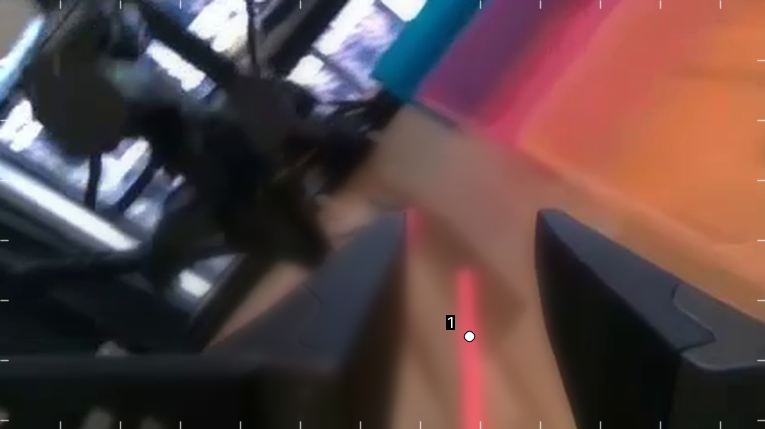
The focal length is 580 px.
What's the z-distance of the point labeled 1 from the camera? Roughly 38.2 cm.
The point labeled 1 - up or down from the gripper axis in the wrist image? Down.
